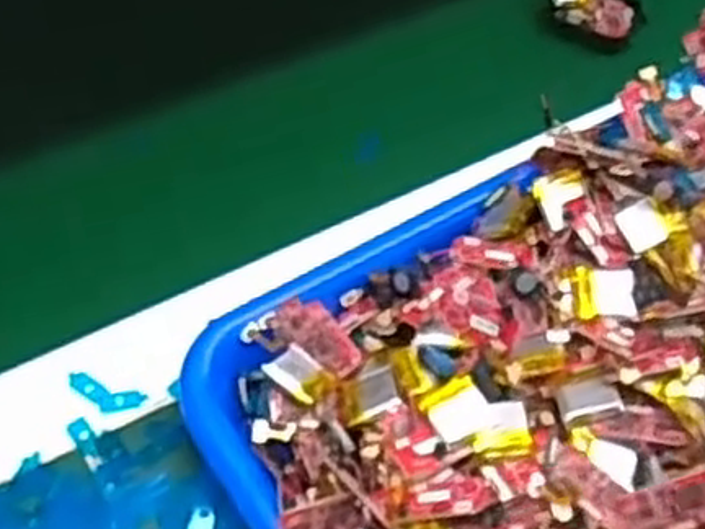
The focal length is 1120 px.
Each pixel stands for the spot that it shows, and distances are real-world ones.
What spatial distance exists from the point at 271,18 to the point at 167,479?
3.321 ft

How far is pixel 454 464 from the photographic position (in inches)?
14.28

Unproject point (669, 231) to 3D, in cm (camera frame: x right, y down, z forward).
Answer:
(11.0, -1.2, 38.6)

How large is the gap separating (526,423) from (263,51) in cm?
103.6

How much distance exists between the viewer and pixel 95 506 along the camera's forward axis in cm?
40.1

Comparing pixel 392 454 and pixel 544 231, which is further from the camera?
pixel 544 231

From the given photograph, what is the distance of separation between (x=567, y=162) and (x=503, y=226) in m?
0.034

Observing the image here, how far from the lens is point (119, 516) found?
39.9cm

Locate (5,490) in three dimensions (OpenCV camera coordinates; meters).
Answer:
(-0.119, 0.077, 0.402)

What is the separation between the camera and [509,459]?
1.190 feet

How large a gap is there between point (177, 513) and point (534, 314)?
0.462ft

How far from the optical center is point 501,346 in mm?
373

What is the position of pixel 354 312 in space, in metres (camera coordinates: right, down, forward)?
(0.001, 0.017, 0.417)

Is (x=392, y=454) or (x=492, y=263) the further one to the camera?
(x=492, y=263)

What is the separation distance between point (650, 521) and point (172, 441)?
0.179 metres

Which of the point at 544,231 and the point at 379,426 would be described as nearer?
the point at 379,426

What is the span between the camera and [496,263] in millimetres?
404

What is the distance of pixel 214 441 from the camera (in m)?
0.384

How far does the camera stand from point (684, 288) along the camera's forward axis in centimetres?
37.5

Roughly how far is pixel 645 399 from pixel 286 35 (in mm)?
1071

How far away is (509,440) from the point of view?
1.194 feet
